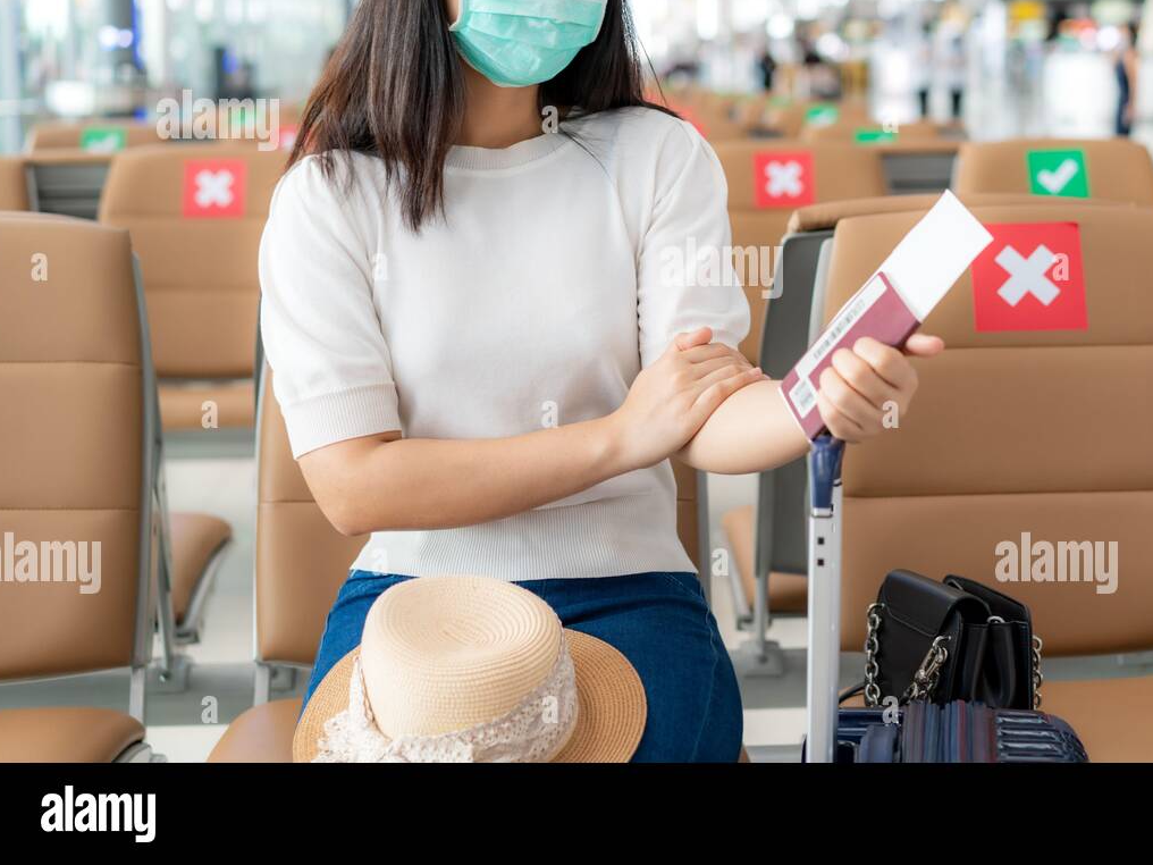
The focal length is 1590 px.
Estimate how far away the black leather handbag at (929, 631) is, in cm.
167.8
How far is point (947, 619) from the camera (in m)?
1.50
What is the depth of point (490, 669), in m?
1.43
